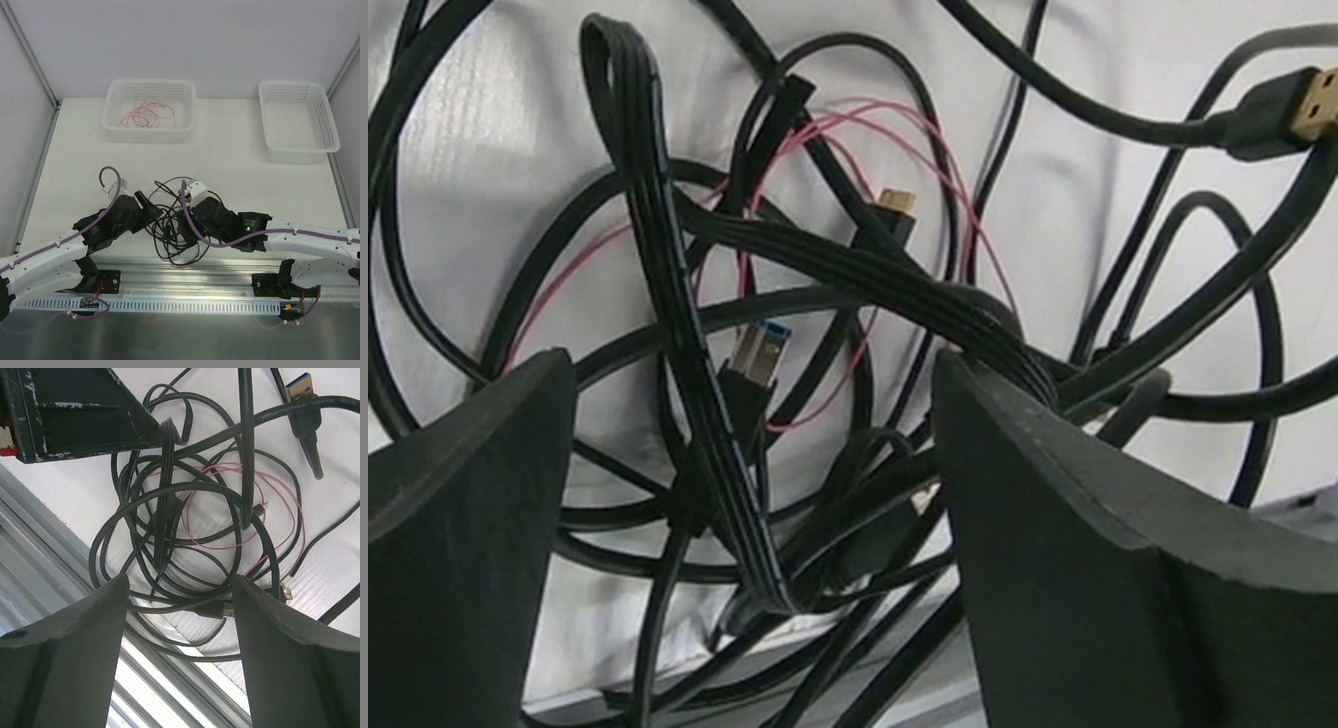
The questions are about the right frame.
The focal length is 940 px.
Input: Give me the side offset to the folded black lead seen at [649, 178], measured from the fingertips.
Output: 0.012 m to the left
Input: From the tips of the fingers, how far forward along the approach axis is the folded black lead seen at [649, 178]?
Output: 0.025 m
